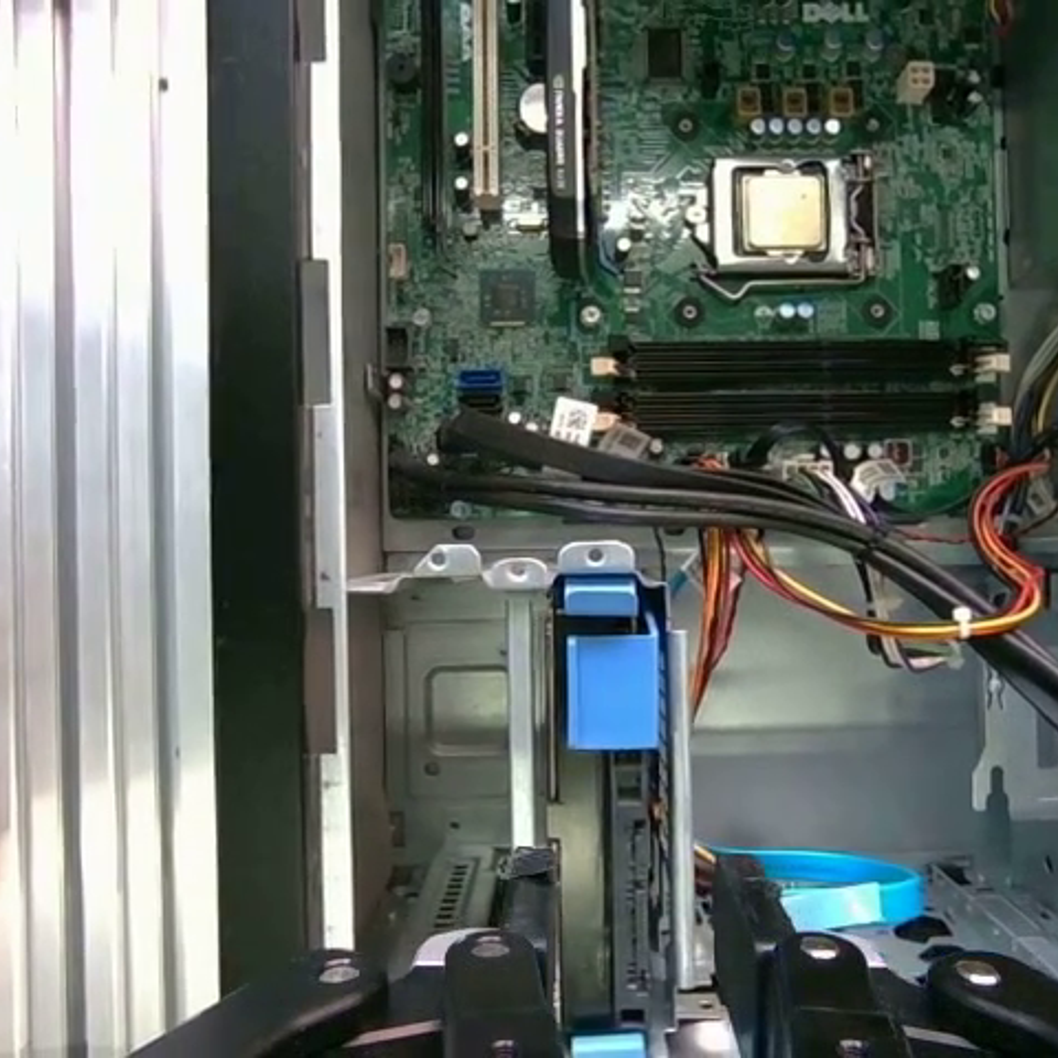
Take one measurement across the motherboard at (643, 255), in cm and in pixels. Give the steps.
Physical size ~ 24.4 cm
Edge pixels: (386, 255), (999, 255)
Apparent size = 999 - 386 = 613 px
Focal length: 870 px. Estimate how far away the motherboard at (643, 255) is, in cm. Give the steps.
Distance = focal length * physical size / apparent size = 870 * 24.4 / 613 = 34.6 cm
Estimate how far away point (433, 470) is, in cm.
30.4
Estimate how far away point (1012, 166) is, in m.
0.353
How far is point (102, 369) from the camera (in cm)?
35.3
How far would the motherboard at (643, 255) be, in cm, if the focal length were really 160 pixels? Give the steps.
Distance = focal length * physical size / apparent size = 160 * 24.4 / 613 = 6.4 cm
